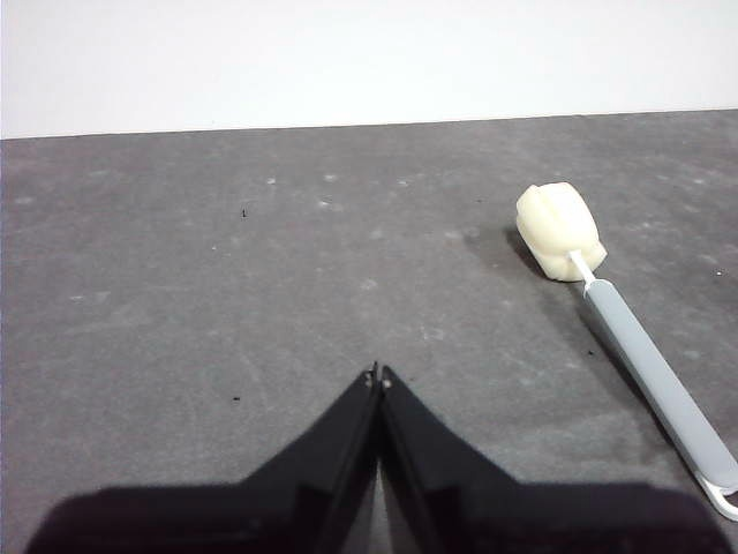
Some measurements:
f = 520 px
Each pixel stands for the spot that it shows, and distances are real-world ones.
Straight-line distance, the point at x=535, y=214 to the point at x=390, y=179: 21.7 centimetres.
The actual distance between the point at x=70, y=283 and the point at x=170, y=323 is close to 10.0 centimetres.
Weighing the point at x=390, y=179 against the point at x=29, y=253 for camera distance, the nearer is the point at x=29, y=253.
